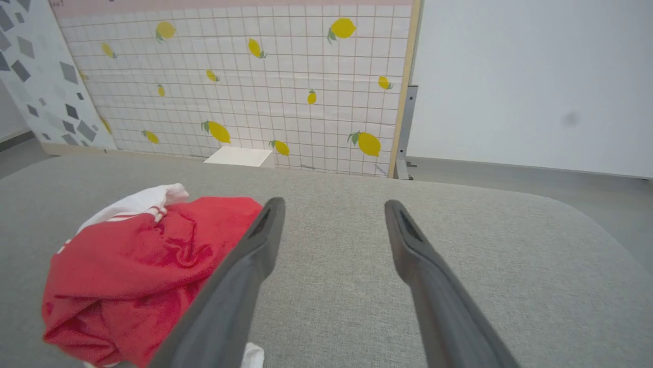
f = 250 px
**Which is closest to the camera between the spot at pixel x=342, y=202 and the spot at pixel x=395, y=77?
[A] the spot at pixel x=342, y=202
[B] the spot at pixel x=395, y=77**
A

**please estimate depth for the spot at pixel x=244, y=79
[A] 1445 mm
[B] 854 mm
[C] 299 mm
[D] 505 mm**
B

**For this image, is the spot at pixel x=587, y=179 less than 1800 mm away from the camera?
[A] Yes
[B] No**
A

